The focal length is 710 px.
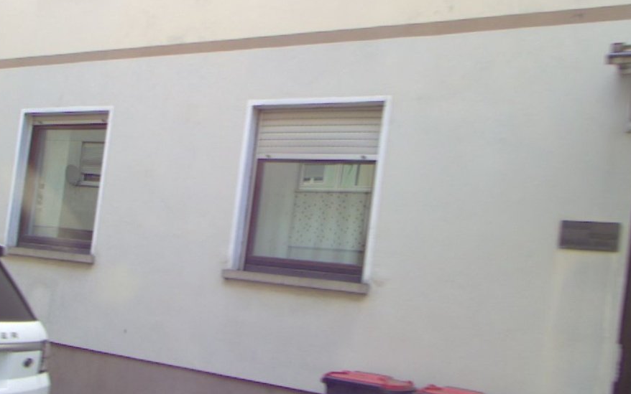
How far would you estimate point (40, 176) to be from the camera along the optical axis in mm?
7788

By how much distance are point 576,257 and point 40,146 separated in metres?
5.46

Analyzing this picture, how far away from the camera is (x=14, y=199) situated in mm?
7359

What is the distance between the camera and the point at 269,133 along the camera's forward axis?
6393mm

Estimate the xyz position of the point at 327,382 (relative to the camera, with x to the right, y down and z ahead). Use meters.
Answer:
(0.09, 1.43, 5.65)

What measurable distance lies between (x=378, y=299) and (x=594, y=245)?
59.9 inches

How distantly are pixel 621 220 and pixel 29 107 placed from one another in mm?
5661

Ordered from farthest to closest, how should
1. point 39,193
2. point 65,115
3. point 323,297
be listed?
point 39,193, point 65,115, point 323,297

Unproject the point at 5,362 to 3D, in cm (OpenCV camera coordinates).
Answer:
(-158, 80, 337)

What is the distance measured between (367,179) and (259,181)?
946 millimetres

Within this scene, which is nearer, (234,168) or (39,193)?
(234,168)

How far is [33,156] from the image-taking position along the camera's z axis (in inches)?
295

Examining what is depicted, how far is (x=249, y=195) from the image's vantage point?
6.32 m

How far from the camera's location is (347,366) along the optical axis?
18.4 feet

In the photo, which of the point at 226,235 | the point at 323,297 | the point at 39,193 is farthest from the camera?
the point at 39,193

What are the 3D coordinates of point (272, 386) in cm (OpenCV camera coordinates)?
(-36, 151, 580)

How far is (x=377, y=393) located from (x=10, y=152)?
497 centimetres

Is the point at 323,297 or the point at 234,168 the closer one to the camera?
the point at 323,297

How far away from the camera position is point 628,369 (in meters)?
5.32

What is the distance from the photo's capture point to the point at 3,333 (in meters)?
3.38

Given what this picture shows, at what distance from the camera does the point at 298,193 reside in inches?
263

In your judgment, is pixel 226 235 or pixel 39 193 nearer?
pixel 226 235

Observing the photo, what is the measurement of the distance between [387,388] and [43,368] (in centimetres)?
230
